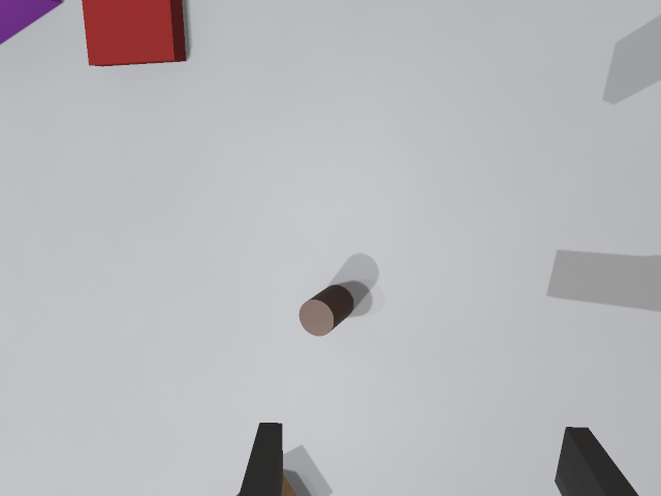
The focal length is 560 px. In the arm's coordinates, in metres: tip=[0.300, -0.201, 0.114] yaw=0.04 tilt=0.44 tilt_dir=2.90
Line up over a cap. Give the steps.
Cap: at (326, 310)
Spot straight below the gripper: (491, 309)
Gap right in the picture ≈ -0.062 m
Gap up in the picture ≈ -0.004 m
Picture right, in the arm's axes = (cos(yaw), sin(yaw)) = (cos(0.04), sin(0.04)) = (0.999, 0.040)
Picture up, in the arm's axes = (-sin(yaw), cos(yaw)) = (-0.040, 0.999)
Move = gap right * picture right + gap up * picture up = -0.062 * (0.999, 0.040) + (-0.004) * (-0.040, 0.999) = (-0.062, -0.006) m
New position = tip + move = (0.300, -0.201) + (-0.062, -0.006) = (0.238, -0.207) m
Length of the move = sqrt((-0.062)^2 + (-0.006)^2) = 0.062 m
Already lined up (within 0.02 m)? 0.062 >= 0.02, so no
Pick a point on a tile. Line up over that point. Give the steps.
Tile: at (133, 31)
Spot straight below the gripper: (491, 309)
Gap right in the picture ≈ -0.166 m
Gap up in the picture ≈ 0.109 m
Picture right, in the arm's axes = (cos(yaw), sin(yaw)) = (cos(0.04), sin(0.04)) = (0.999, 0.040)
Picture up, in the arm's axes = (-sin(yaw), cos(yaw)) = (-0.040, 0.999)
Move = gap right * picture right + gap up * picture up = -0.166 * (0.999, 0.040) + 0.109 * (-0.040, 0.999) = (-0.170, 0.102) m
New position = tip + move = (0.300, -0.201) + (-0.170, 0.102) = (0.130, -0.099) m
Length of the move = sqrt((-0.170)^2 + 0.102^2) = 0.198 m
Already lined up (within 0.02 m)? 0.198 >= 0.02, so no
